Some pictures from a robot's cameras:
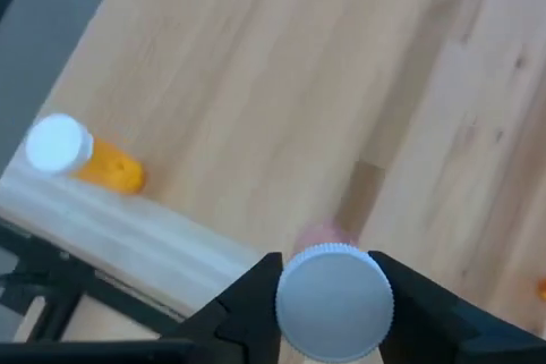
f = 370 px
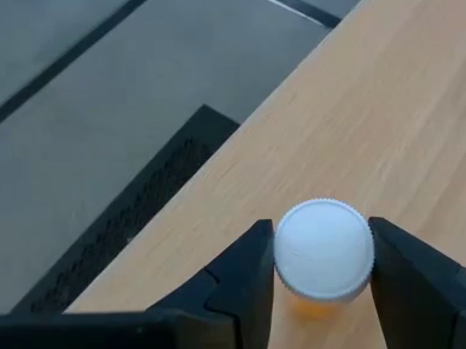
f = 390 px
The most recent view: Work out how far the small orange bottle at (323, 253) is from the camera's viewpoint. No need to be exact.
The camera is 0.10 m from the small orange bottle at (323, 253).

